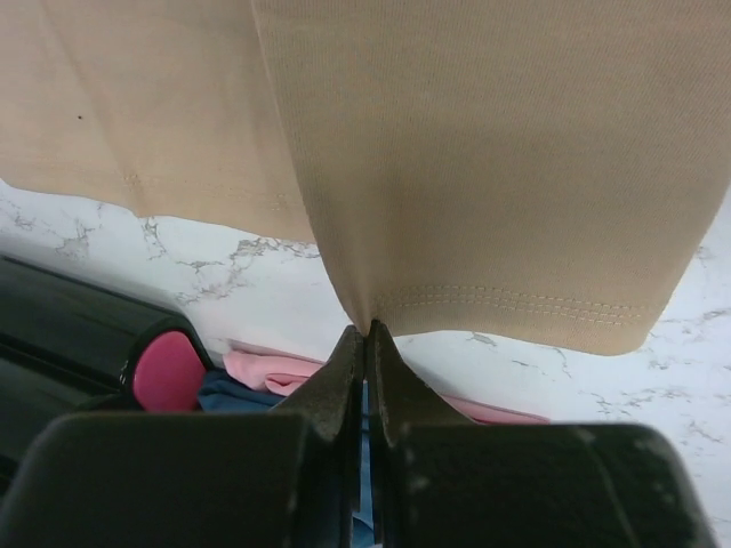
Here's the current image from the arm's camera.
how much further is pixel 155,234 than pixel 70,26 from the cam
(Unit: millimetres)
It's 80 millimeters farther away.

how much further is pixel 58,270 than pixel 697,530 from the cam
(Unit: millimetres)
It's 298 millimeters farther away.

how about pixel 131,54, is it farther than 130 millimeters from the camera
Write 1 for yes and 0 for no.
1

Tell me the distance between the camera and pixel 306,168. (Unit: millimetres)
That's 158 millimeters.

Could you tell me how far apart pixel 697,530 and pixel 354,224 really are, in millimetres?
roughly 139 millimeters

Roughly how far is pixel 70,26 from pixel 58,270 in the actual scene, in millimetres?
Just about 218 millimeters.

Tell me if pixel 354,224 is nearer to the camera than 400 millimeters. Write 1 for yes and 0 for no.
1

